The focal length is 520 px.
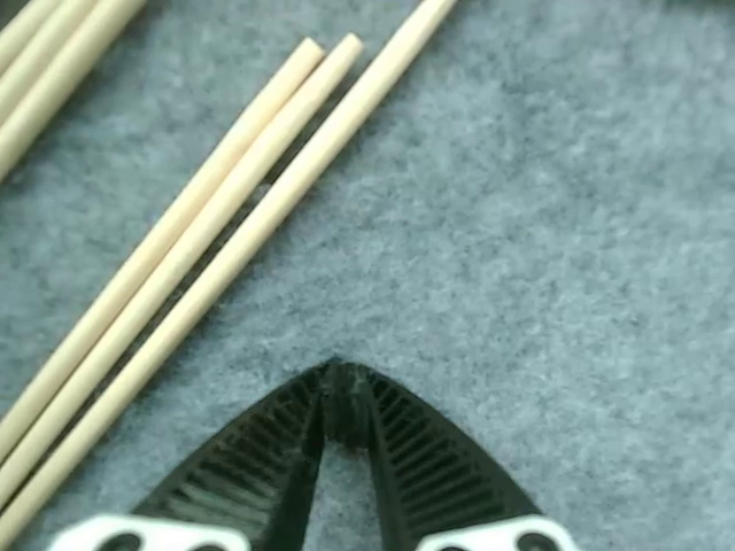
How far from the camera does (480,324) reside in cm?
11.3

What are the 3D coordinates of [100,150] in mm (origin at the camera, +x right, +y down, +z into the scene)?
(-59, -27, 110)

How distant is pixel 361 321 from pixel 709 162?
0.258 ft

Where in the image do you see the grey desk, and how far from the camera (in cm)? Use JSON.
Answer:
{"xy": [550, 230], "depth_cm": 10.9}

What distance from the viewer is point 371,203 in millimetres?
110

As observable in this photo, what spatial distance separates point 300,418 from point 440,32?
8.1cm

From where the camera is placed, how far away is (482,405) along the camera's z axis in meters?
0.116

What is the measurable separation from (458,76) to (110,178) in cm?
7.6

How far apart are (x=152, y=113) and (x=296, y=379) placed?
0.208 feet

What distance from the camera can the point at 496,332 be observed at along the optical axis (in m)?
0.113

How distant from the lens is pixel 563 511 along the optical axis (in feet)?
0.390

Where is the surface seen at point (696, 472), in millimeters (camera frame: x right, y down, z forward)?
(70, 44, 116)

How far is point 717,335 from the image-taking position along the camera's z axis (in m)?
0.111

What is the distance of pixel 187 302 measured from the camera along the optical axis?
4.30 inches

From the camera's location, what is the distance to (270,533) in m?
0.075
